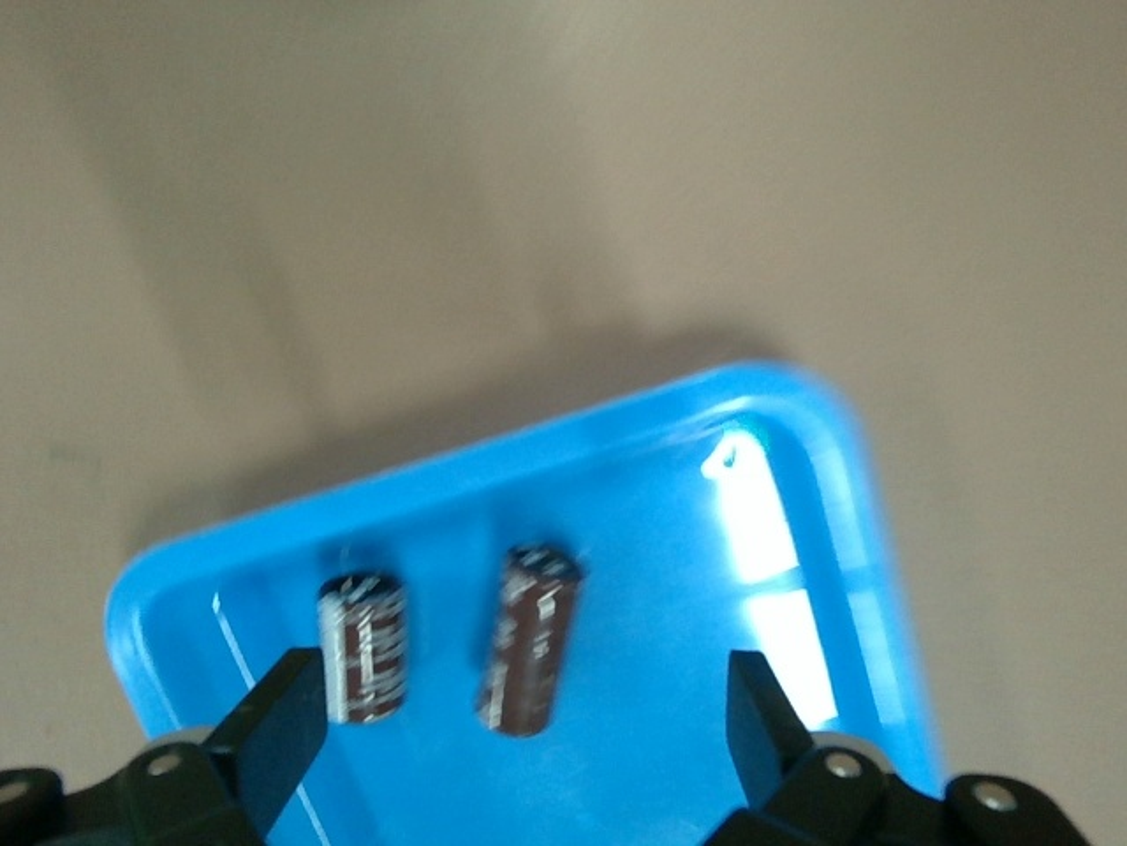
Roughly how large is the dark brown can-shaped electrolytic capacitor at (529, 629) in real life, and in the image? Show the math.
Real size ≈ 6.3 cm
Opposite edges: (506, 731), (549, 546)
Apparent size = √((549 - 506)² + (731 - 546)²) = 190 px
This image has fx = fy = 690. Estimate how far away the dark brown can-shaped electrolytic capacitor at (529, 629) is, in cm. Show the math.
Distance from the camera = focal length · real size / apparent size = 690 · 6.3 / 190 = 22.9 cm
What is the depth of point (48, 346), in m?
0.243
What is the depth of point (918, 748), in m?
0.229
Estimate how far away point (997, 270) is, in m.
0.225
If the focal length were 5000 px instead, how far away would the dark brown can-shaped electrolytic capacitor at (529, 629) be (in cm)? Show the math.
Distance from the camera = focal length · real size / apparent size = 5000 · 6.3 / 190 = 165.8 cm
